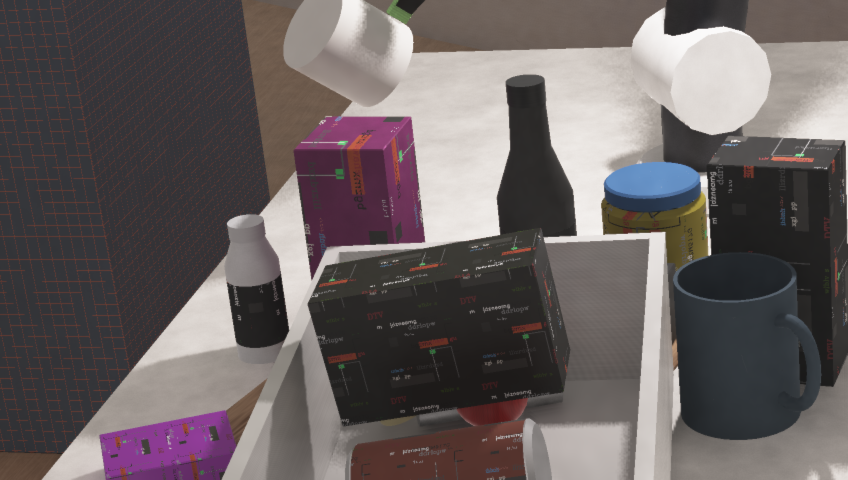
Question: Need depth of the bottle at pixel x=255, y=291 from the camera. In m, please.
Answer: 1.6

Question: Determine whether the mug at pixel x=741, y=346 is positioned at a distance of less than 3 m from the camera.
Answer: yes

Question: What depth would a depth sensor at the camera report for the box at pixel x=441, y=328, in m?
Answer: 1.3

